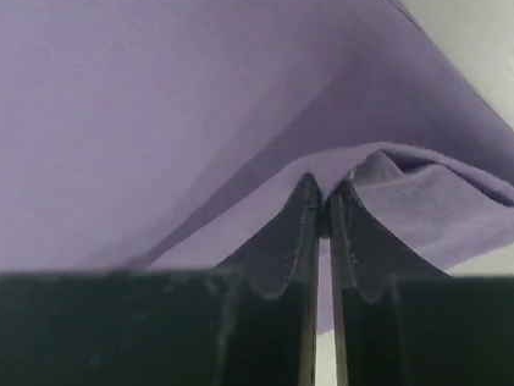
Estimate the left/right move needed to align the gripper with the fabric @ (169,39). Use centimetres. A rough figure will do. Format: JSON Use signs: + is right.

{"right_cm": -8}

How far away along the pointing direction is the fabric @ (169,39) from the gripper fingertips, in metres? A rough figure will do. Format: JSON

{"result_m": 0.10}

